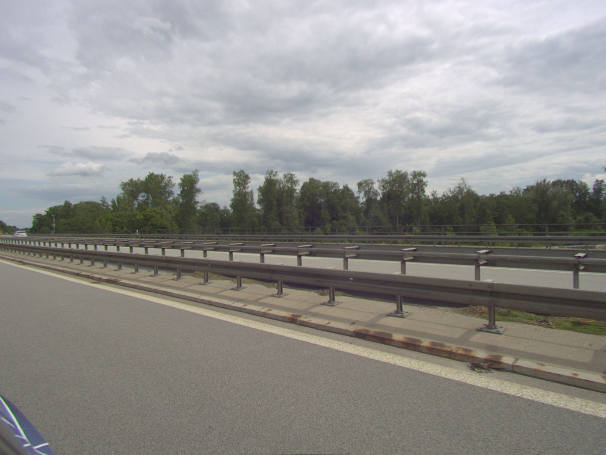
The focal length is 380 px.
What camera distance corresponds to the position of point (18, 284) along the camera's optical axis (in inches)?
454

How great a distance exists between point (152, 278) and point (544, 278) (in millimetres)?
10093

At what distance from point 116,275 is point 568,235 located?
18566 millimetres

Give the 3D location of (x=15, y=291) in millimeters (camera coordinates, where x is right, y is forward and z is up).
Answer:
(-7506, 10018, -1632)

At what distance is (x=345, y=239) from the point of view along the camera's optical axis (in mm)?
23768

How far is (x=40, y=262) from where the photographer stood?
18.7 meters

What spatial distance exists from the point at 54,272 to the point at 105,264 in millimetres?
1880

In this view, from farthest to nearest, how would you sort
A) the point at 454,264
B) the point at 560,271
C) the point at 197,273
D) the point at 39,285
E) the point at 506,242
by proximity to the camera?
the point at 506,242 > the point at 39,285 > the point at 197,273 > the point at 454,264 > the point at 560,271

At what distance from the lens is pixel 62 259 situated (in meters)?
19.4

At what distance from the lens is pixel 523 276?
350 inches

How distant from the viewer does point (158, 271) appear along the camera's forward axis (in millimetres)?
12148

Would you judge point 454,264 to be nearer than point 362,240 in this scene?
Yes

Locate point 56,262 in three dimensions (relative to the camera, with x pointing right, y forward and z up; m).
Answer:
(-11.42, 17.72, -1.59)

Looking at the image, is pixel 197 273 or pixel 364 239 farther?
pixel 364 239

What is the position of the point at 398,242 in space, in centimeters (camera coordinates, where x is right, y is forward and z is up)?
(542, 2129, -79)

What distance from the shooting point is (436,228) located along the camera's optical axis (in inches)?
827

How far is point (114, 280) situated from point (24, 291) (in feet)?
7.13

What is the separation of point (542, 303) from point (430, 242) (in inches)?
646

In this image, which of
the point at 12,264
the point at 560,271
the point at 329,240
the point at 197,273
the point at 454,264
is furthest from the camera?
the point at 329,240

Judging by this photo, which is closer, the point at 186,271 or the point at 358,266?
the point at 186,271

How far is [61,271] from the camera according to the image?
47.8 feet

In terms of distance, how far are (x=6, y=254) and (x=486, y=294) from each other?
30.4m

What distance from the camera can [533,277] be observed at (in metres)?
8.78
